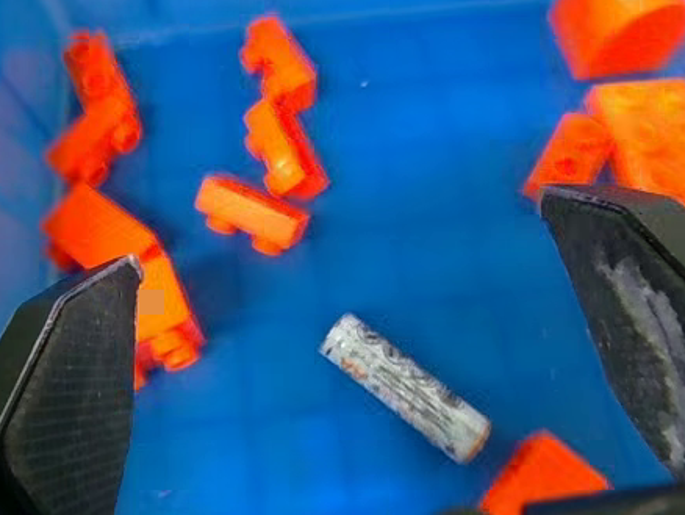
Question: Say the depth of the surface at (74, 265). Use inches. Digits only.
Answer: 7.2

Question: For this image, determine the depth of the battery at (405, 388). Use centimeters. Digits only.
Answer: 17.4

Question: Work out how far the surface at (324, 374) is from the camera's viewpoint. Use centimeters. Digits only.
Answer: 17.7

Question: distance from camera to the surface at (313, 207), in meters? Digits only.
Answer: 0.195

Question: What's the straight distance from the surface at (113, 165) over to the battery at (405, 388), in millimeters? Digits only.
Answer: 114

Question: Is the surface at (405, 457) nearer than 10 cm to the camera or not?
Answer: no

